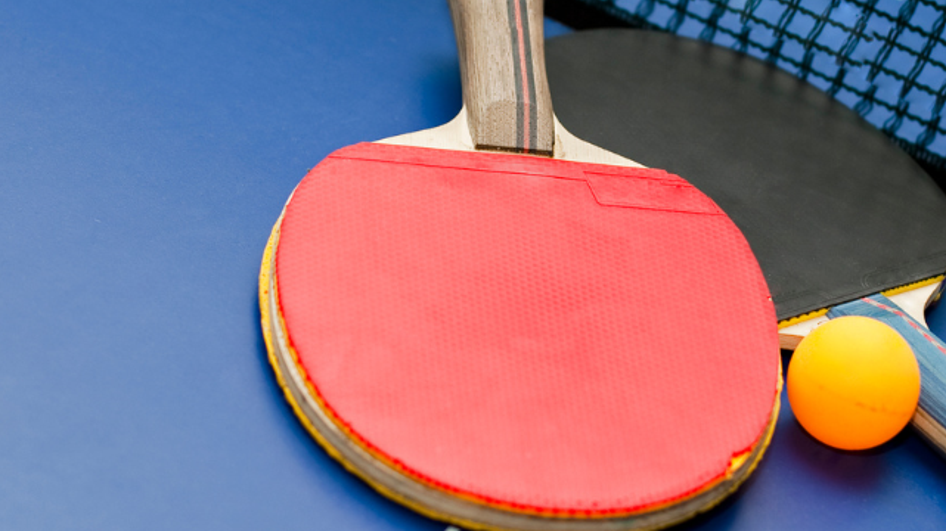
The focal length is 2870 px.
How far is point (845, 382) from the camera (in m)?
0.830
